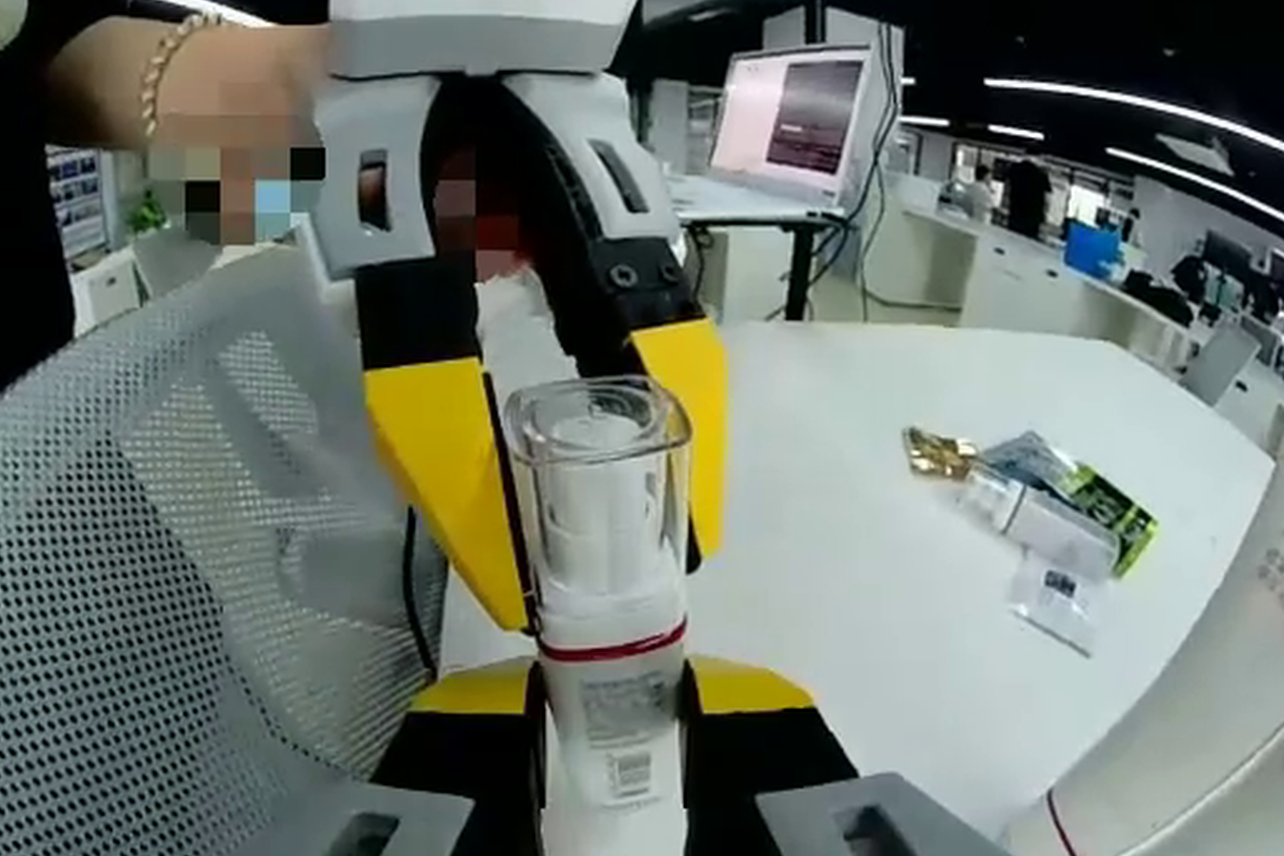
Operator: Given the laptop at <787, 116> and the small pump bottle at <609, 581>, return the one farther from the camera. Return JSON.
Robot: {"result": "laptop"}
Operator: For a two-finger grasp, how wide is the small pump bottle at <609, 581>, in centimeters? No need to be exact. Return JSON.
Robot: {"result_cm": 3}
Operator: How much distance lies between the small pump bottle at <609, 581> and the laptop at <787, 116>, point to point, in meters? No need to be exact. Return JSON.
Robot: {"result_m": 0.78}
